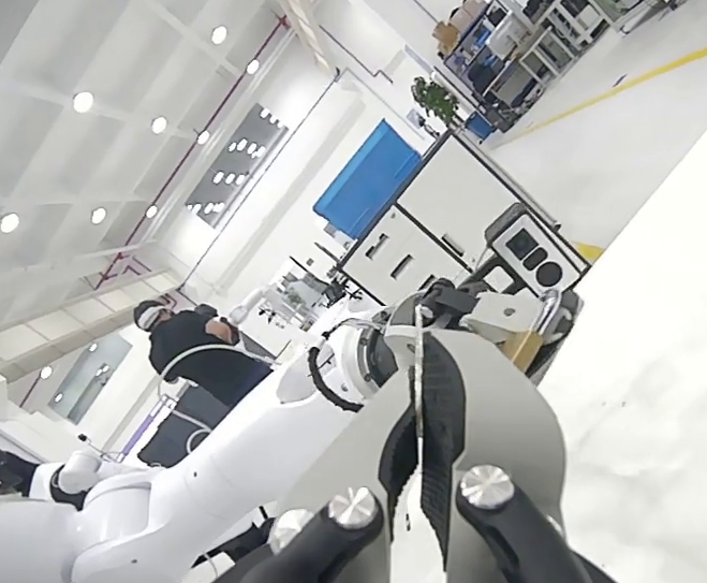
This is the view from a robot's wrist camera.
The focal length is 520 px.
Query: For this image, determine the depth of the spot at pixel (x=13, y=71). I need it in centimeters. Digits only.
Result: 385.1
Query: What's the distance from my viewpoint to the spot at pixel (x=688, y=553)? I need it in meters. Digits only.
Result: 0.242
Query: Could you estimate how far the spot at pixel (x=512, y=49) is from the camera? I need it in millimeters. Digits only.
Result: 5440
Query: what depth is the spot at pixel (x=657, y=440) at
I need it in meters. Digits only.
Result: 0.318
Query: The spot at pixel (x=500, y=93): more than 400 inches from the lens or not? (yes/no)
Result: No.
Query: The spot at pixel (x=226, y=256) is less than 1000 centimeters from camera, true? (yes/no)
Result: Yes.
